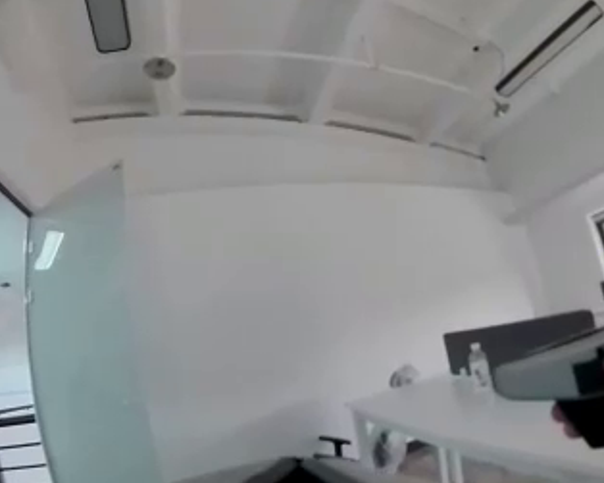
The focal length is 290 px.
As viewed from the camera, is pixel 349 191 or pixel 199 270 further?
pixel 349 191

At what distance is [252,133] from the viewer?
104.60 inches

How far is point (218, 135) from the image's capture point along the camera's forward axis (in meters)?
2.54

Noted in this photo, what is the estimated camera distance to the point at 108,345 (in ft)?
3.51

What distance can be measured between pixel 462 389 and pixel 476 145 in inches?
148.11

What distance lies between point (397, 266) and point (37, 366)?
2.63 meters

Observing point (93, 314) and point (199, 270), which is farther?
point (199, 270)

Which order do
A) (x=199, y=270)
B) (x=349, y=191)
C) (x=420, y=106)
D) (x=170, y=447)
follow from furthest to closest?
(x=420, y=106) > (x=349, y=191) > (x=199, y=270) > (x=170, y=447)

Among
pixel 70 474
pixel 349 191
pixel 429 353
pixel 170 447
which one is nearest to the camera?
pixel 70 474

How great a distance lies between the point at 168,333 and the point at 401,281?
1831 millimetres

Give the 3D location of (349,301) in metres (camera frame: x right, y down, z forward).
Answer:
(0.357, 0.438, 2.121)

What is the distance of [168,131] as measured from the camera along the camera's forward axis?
7.902ft

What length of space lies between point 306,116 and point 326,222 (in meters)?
1.17

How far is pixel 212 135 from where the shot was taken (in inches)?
99.23

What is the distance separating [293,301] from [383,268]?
0.83 metres

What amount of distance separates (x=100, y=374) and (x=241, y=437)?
0.98 metres

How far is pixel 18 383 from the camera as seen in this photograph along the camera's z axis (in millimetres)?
959

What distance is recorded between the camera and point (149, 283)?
5.698 ft

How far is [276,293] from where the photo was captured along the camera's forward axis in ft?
6.47

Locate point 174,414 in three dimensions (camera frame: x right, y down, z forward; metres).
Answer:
(-0.793, 1.035, 1.451)

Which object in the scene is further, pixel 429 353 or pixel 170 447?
pixel 429 353

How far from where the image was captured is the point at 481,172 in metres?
3.66

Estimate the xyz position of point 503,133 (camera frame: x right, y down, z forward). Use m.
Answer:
(2.563, -1.498, 3.405)
